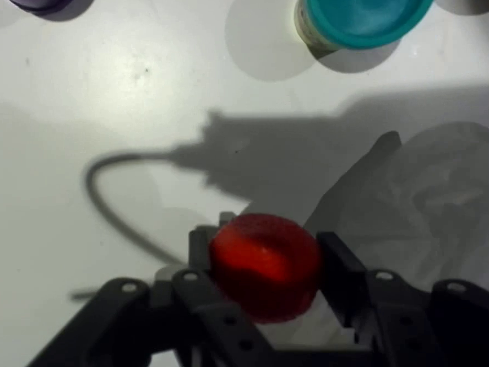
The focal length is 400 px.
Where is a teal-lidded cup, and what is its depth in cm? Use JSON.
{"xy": [338, 23], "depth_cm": 16.1}
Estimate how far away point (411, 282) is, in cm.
16.8
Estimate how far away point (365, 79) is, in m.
0.215
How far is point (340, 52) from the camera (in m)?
0.213
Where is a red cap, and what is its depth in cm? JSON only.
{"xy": [265, 252], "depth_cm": 14.6}
